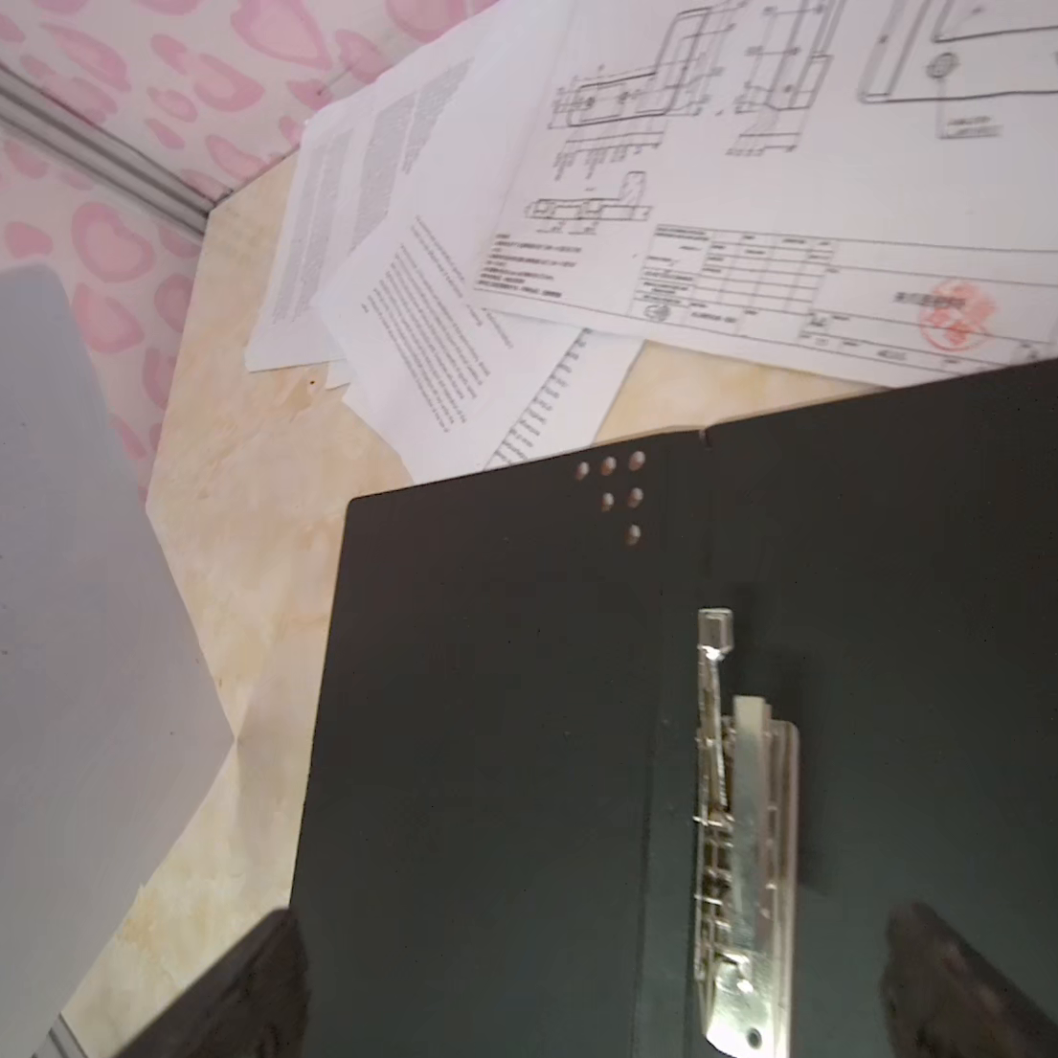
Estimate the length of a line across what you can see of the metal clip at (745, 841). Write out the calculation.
Actual size ~ 3.3 cm
Opposite edges: (698, 841), (795, 842)
Apparent size = sqrt((795 - 698)**2 + (842 - 841)**2) = 97 px
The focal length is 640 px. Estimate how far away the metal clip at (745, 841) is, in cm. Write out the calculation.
Distance from the camera = focal length * actual size / apparent size = 640 * 3.3 / 97 = 21.8 cm
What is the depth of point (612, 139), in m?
0.313
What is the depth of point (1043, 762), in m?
0.173
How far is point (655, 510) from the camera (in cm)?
26.1
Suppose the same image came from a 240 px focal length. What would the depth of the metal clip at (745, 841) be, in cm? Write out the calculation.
Distance from the camera = focal length * actual size / apparent size = 240 * 3.3 / 97 = 8.2 cm
